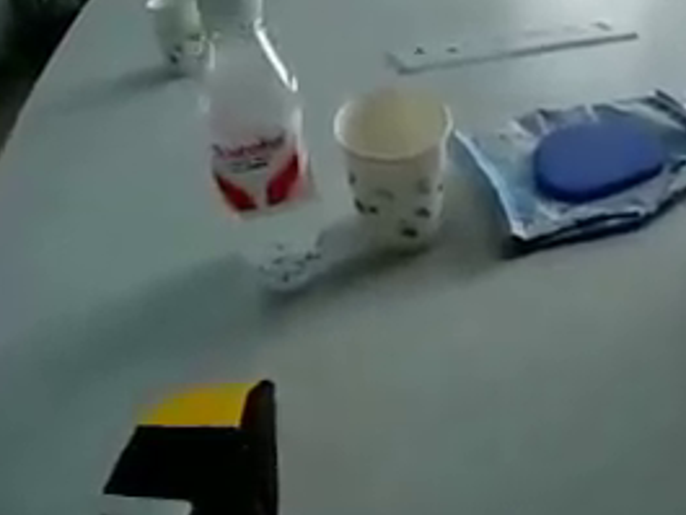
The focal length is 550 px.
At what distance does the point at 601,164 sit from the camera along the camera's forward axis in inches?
13.97

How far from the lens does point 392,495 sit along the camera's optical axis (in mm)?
238

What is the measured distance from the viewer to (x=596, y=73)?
0.471 meters

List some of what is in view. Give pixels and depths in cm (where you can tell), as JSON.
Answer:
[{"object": "long white strip", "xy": [495, 47], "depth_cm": 52.9}, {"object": "plastic bottle", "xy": [293, 267], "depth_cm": 32.8}, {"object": "dotted paper cup", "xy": [389, 161], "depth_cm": 28.1}, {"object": "water bottle", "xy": [257, 122]}]

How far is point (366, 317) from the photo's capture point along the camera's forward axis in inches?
12.29

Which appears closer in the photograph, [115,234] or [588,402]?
[588,402]

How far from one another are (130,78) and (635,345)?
0.565 m

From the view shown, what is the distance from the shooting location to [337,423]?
0.269 meters

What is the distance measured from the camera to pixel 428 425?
260 mm

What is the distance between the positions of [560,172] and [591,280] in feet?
0.304

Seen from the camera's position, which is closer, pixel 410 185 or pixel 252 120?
pixel 252 120

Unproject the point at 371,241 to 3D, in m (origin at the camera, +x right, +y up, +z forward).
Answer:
(0.019, 0.010, 0.353)

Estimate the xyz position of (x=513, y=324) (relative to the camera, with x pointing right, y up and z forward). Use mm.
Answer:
(92, -38, 291)

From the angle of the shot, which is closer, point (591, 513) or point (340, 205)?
point (591, 513)

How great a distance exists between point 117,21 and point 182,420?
2.585ft

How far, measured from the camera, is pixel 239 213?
0.960 ft

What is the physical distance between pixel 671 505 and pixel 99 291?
0.356 metres

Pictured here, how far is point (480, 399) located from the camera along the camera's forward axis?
0.264m
